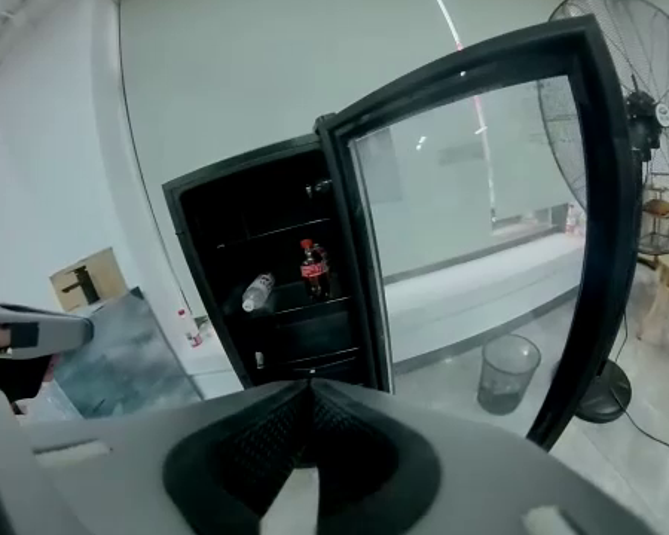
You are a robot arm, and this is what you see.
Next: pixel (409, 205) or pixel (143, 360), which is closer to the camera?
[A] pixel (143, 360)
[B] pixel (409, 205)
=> [B]
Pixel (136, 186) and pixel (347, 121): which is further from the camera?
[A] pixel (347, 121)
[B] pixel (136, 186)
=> [B]
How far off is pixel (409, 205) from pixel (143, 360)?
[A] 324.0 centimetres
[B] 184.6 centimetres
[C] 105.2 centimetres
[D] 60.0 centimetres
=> [C]
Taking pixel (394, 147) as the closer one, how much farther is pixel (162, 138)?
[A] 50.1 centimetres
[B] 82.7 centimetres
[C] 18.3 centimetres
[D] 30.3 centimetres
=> [A]
